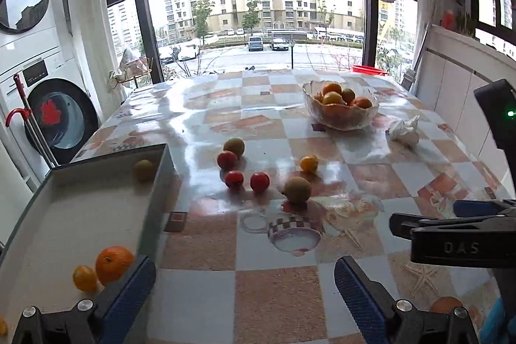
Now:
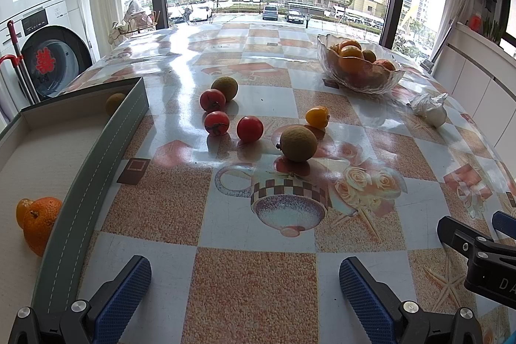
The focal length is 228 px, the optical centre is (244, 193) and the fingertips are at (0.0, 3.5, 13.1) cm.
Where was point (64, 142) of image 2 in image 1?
[103, 199]
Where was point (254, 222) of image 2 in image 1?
[272, 249]
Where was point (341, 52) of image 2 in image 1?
[324, 100]
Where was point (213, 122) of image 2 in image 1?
[232, 180]
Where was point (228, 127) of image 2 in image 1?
[243, 182]
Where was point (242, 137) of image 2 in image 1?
[254, 189]
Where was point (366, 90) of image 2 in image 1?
[348, 128]
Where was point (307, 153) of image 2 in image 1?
[305, 197]
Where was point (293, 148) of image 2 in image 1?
[294, 194]
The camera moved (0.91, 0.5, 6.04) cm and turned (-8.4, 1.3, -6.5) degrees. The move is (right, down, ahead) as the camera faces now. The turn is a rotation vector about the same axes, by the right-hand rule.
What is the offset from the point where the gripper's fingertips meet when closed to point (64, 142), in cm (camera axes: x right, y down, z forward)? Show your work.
Same point in image 1: (103, 199)
Lens distortion: too large to triangulate
Depth ~ 17.7 cm
Right of the camera ~ -18.6 cm
Down from the camera ~ -5.2 cm
From the fingertips = (right, down, depth) - fingertips = (-18.6, -5.2, 17.7) - (0.0, 3.5, 13.1) = (-18.6, -8.7, 4.6) cm
Between the fingers? no
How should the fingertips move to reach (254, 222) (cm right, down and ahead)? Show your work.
Same point in image 1: (272, 249)
Lens distortion: small
With the camera's turn undone = (272, 249) rotated by (8.4, -1.3, 6.5) degrees = (262, 217)
Shift in x = 262 - 254 = 8 px, too small to triangulate
Depth ~ 13.1 cm
Right of the camera = (x - centre x) * depth / focal length = (254 - 244) * 13.1 / 228 = 0.6 cm
Down from the camera = (y - centre y) * depth / focal length = (222 - 193) * 13.1 / 228 = 1.7 cm
From the fingertips = (right, down, depth) - fingertips = (0.6, 1.7, 13.1) - (0.0, 3.5, 13.1) = (0.6, -1.8, 0.0) cm
Between the fingers? maybe
